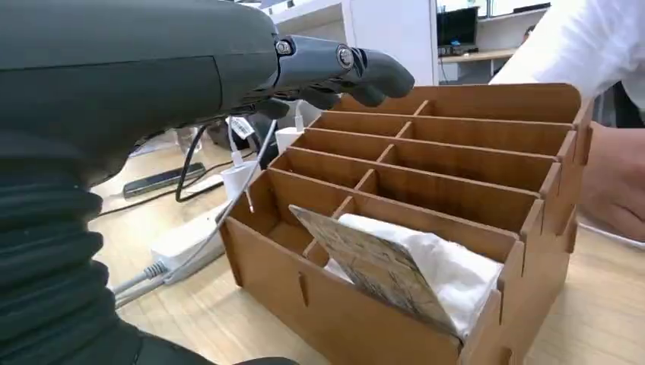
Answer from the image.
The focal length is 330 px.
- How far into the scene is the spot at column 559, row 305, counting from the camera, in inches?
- The camera sees the spot at column 559, row 305 at a depth of 8.6 in.
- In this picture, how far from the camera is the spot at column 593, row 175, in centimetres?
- From the viewpoint of this photo, the spot at column 593, row 175 is 29.6 cm away.
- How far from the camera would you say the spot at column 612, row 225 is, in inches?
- The spot at column 612, row 225 has a depth from the camera of 11.2 in.
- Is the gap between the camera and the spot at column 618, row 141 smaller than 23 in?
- yep
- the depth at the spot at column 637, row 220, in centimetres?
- The camera is separated from the spot at column 637, row 220 by 26.7 cm.
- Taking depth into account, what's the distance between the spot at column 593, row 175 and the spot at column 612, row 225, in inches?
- The straight-line distance between the spot at column 593, row 175 and the spot at column 612, row 225 is 1.8 in.
